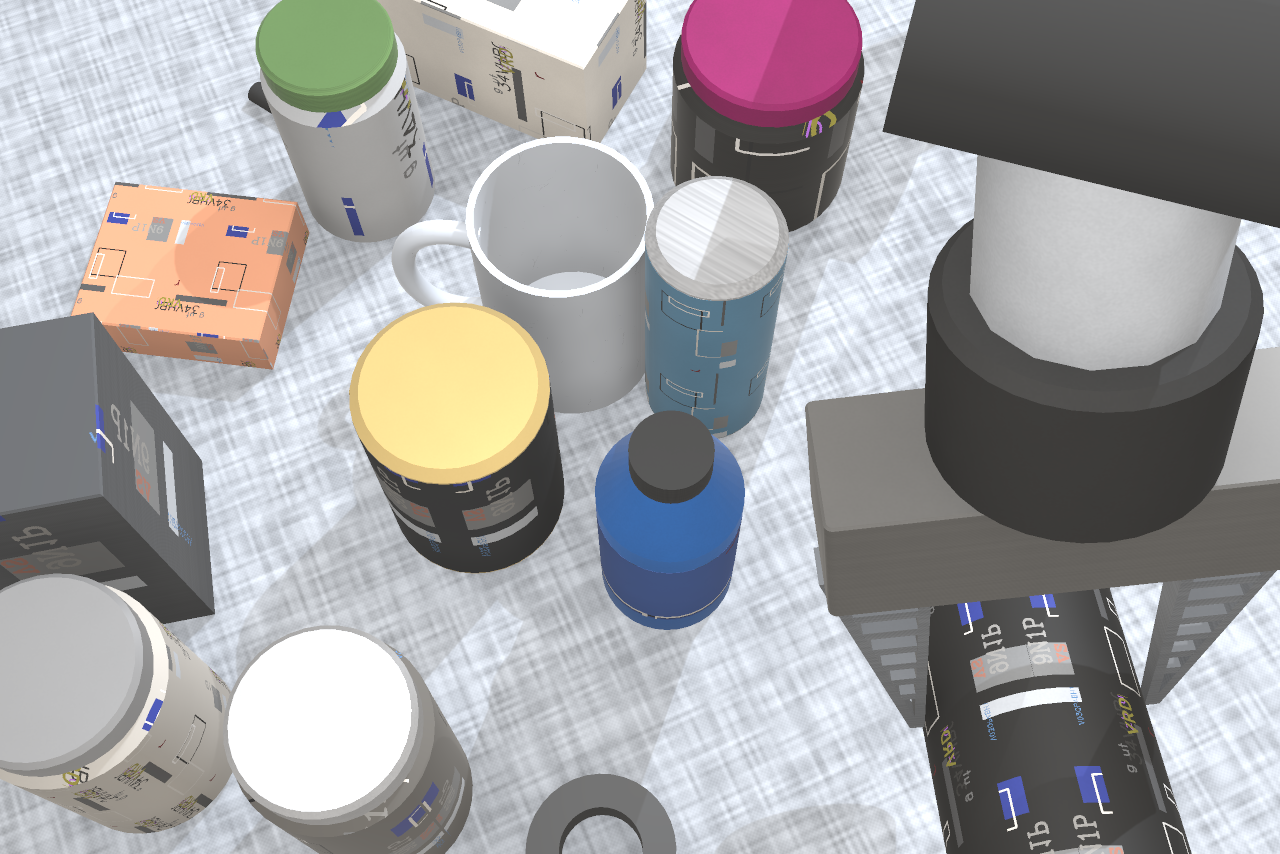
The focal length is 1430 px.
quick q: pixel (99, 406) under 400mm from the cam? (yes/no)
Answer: No.
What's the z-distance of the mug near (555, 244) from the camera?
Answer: It's about 643mm away.
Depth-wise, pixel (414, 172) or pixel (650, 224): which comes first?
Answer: Pixel (650, 224) is nearer.
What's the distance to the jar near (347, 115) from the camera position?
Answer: Its depth is about 588mm.
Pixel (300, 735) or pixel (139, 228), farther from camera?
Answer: Pixel (139, 228), I'd say.
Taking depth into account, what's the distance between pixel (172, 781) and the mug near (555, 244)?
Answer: I get 277mm.
